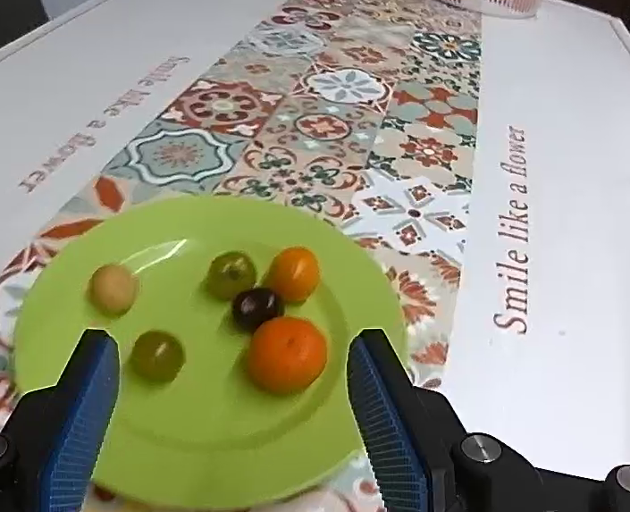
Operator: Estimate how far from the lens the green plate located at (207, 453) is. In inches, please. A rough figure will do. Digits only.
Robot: 10
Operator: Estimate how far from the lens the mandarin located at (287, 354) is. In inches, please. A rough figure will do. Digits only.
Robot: 11
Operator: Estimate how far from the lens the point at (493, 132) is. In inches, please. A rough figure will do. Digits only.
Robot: 20
